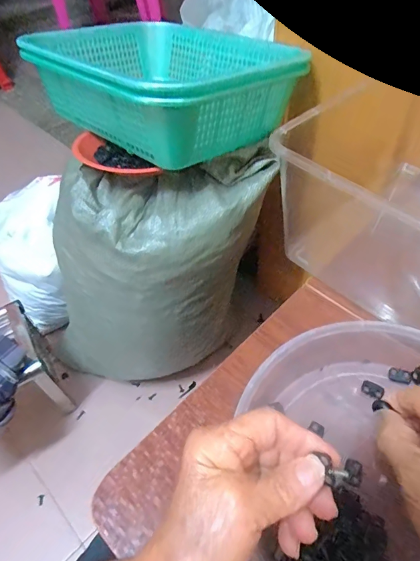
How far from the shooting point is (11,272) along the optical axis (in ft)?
2.795

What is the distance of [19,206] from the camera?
88.0cm

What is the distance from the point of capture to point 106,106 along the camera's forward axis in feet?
1.589

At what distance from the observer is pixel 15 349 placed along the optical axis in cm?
69.9

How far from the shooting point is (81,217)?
537 mm

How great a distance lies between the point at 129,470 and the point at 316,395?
0.549ft

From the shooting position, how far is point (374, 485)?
28.3 centimetres

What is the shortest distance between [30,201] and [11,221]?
0.063m

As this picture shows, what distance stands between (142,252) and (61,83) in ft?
0.909

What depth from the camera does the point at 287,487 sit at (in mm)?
200

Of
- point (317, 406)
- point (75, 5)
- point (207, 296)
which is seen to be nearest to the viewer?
point (317, 406)

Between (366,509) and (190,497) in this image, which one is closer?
(190,497)

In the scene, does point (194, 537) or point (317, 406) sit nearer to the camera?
point (194, 537)

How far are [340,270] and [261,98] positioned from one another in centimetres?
25.3

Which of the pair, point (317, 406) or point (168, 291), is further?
point (168, 291)

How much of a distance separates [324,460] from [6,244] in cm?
84.9

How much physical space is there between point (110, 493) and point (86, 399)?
618 mm

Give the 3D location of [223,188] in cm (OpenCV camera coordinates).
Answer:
(1.9, -13.3, 54.9)

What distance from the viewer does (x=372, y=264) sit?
0.442 m

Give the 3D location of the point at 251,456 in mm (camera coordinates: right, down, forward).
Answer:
(23, 98, 211)

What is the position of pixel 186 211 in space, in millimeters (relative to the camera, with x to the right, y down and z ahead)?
(-33, -96, 531)

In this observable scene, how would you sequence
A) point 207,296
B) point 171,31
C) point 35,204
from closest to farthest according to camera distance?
point 207,296 → point 171,31 → point 35,204

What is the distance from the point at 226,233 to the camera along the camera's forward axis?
0.542 metres
